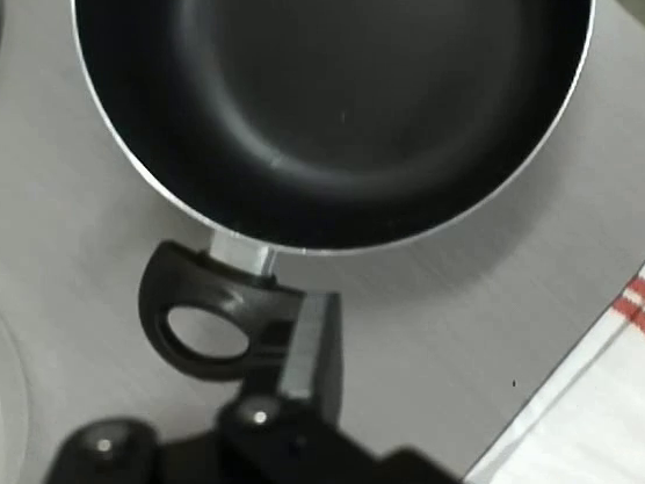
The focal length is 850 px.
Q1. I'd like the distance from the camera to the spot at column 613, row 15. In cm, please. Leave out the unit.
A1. 45.4

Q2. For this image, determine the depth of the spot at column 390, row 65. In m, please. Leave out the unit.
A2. 0.477

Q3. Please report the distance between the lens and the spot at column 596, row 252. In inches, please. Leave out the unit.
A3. 18.3

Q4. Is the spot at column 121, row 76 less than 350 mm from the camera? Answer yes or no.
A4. no

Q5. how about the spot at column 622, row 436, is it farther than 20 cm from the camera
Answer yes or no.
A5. yes

